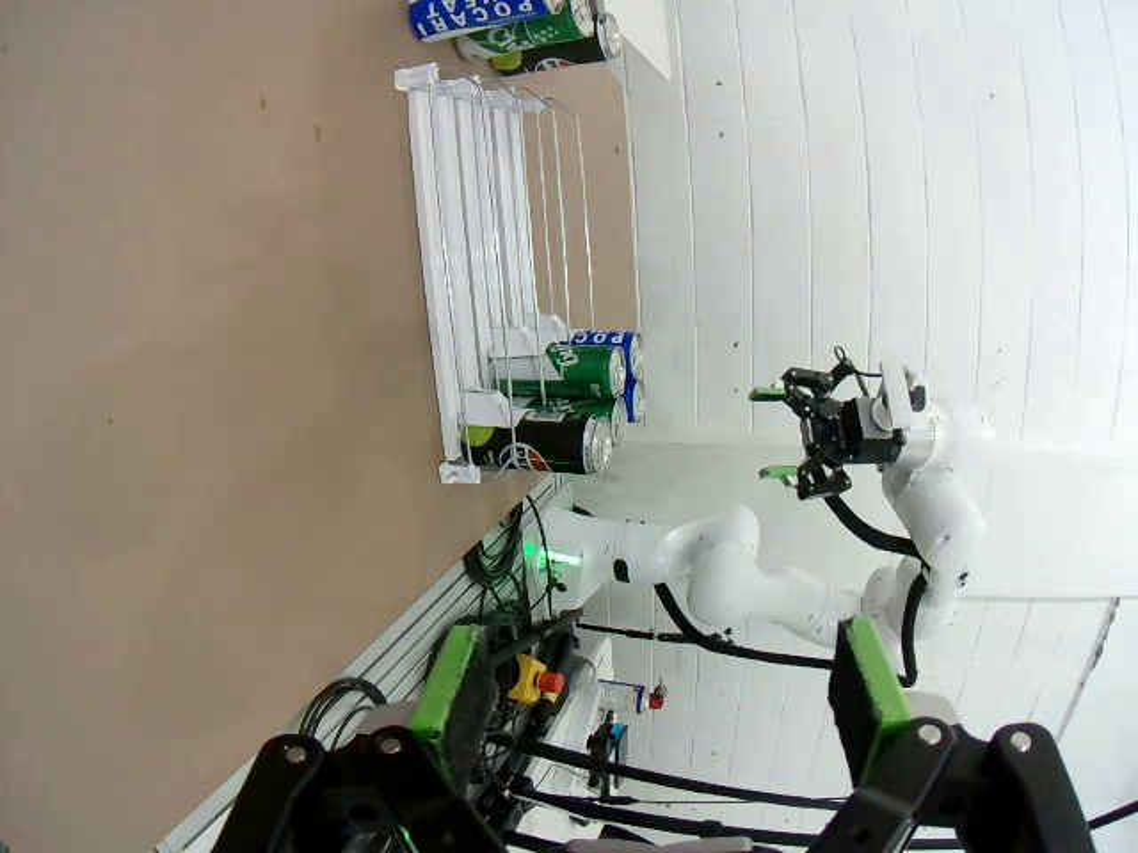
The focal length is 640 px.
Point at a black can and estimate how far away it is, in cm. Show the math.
Position in the image: (562, 443)
Edges: (464, 436), (610, 445)
Size in pixels = sqrt((610 - 464)^2 + (445 - 436)^2) = 146 px
Physical size ≈ 13.5 cm
Depth = focal length * physical size / size in pixels = 640 * 13.5 / 146 = 59.2 cm
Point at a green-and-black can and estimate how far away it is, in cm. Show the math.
Position in the image: (578, 372)
Edges: (496, 371), (625, 371)
Size in pixels = 625 - 496 = 129 px
Physical size ≈ 13.0 cm
Depth = focal length * physical size / size in pixels = 640 * 13.0 / 129 = 64.5 cm
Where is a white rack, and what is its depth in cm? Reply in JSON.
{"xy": [468, 119], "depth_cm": 58.2}
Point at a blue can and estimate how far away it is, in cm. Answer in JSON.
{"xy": [436, 25], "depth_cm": 48.6}
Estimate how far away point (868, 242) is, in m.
1.770
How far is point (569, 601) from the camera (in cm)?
117.6
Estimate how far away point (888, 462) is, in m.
0.673
